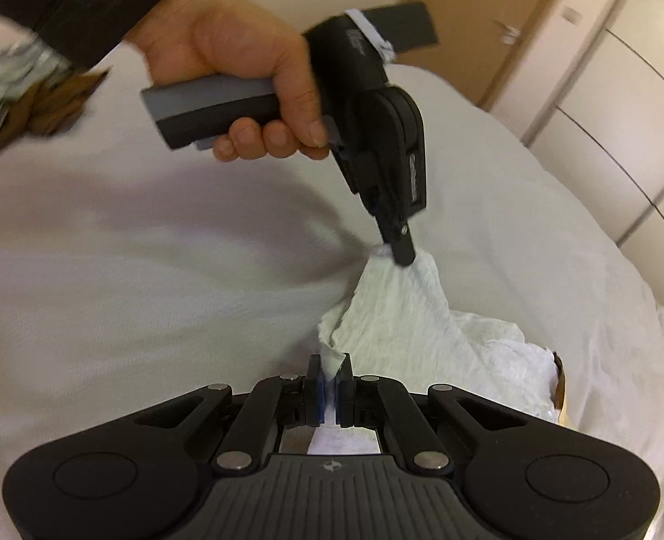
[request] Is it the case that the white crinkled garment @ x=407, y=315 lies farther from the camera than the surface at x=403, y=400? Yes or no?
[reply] Yes.
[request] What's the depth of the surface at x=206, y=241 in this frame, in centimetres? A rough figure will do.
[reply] 21 cm.
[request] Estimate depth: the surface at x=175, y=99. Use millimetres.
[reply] 140 mm.
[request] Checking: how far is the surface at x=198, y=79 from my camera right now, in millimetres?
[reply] 140 mm.
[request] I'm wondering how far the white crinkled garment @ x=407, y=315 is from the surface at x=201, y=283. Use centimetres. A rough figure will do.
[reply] 14 cm.
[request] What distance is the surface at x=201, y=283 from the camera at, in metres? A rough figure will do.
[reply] 0.19 m.
